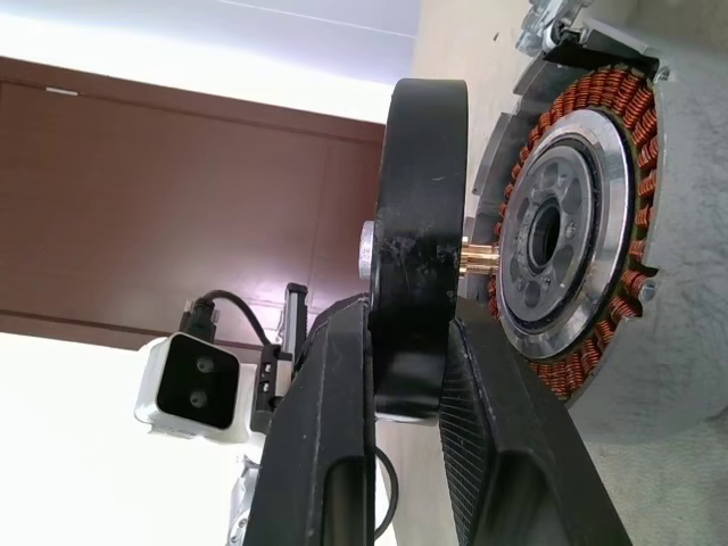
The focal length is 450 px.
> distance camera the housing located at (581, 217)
About 10.7 cm.
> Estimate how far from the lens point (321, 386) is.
About 6.5 cm.
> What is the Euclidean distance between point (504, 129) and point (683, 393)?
About 10.0 cm.
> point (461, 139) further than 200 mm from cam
No.
